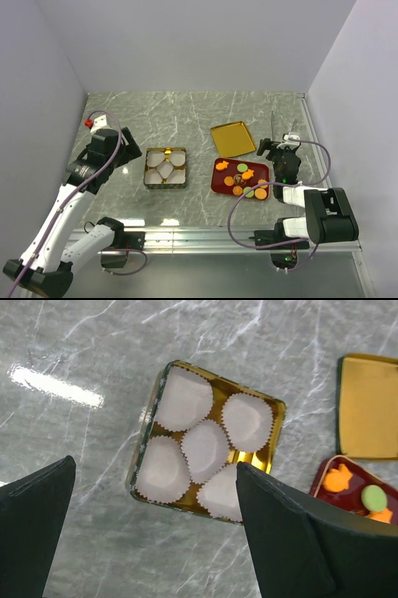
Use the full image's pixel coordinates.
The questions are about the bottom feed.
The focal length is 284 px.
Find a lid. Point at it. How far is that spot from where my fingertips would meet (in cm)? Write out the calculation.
Where the fingertips would meet: pixel (154, 466), depth ≈ 14.9 cm
Lid: pixel (369, 405), depth ≈ 48.1 cm
Ahead = object depth − fingertip depth = 48.1 − 14.9 = 33.2 cm
Right of the fingertips ≈ 35.6 cm
Down from the fingertips ≈ -6.4 cm
Distance = √(ahead² + right² + down²) = √(33.2² + 35.6² + (-6.4)²) = 49.1 cm
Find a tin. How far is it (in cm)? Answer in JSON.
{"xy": [153, 412], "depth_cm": 33.2}
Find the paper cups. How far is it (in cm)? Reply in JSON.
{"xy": [205, 451], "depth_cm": 36.2}
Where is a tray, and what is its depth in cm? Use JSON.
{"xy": [322, 475], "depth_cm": 42.9}
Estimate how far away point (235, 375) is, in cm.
41.1
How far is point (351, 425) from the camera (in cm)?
46.9
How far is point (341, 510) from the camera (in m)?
0.083
